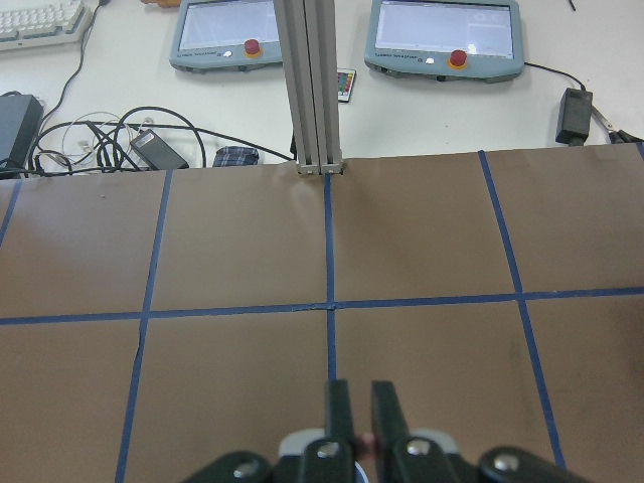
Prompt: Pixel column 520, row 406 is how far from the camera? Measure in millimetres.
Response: 535mm

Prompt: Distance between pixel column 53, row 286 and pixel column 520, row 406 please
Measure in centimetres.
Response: 62.2cm

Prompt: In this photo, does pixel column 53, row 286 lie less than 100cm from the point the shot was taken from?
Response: yep

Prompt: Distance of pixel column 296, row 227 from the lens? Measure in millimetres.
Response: 668mm

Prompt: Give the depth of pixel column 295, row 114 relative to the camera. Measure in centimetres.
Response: 59.4cm

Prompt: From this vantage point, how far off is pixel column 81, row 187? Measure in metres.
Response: 0.727m

